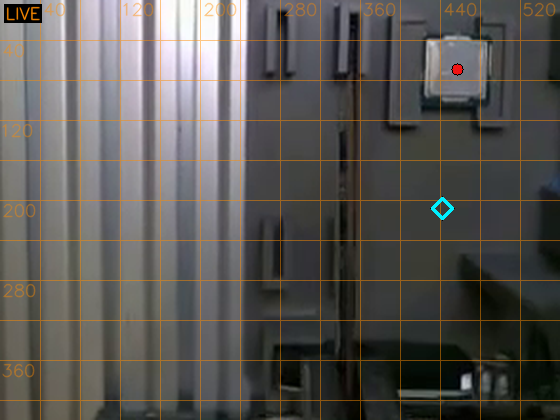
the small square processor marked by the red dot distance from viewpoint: 0.386 m
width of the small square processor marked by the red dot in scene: 0.034 m
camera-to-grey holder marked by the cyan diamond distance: 0.403 m
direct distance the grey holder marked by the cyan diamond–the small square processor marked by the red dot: 0.074 m
